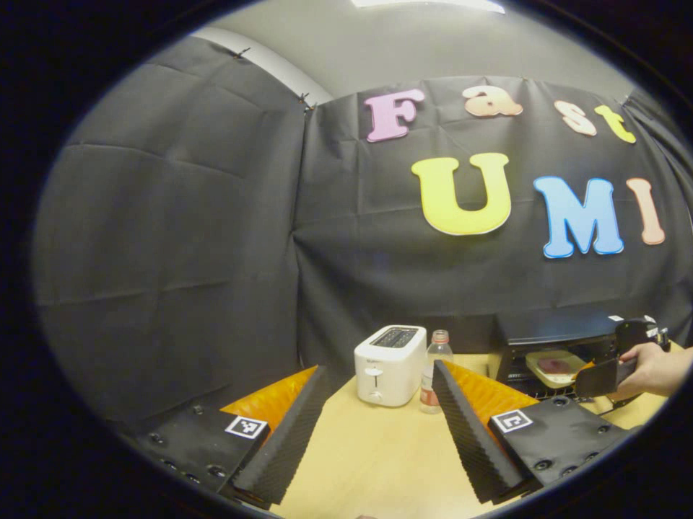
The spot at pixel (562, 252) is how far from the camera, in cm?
Approximately 50.4 cm.
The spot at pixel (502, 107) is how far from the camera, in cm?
Approximately 61.2 cm.
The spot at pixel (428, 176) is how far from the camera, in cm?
Approximately 75.1 cm.
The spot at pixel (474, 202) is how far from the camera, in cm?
Approximately 67.5 cm.
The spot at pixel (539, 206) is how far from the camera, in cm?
Approximately 55.7 cm.
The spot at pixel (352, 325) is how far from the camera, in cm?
Approximately 87.2 cm.
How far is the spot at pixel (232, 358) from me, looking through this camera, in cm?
Close to 57.8 cm.
